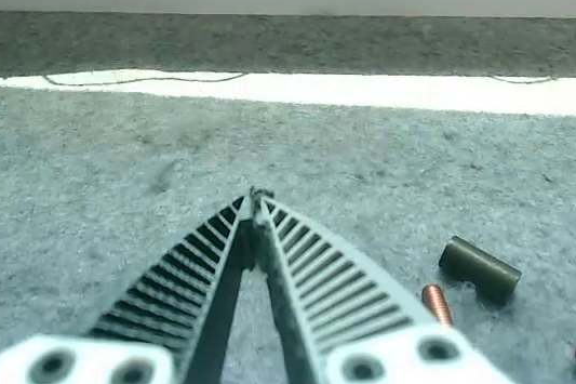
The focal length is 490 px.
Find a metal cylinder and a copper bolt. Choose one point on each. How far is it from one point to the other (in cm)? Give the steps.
Metal cylinder: at (494, 278), depth: about 22.7 cm
Copper bolt: at (433, 300), depth: about 22.6 cm
Offset in the image plane: about 3.0 cm
Depth offset = 22.7 - 22.6 = 0.1 cm
Total distance = sqrt(offset in the image plane^2 + depth offset^2) = sqrt(3.0^2 + 0.1^2) = 3.0 cm
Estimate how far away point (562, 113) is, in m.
0.347
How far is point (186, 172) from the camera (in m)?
0.298
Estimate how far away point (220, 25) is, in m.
0.446
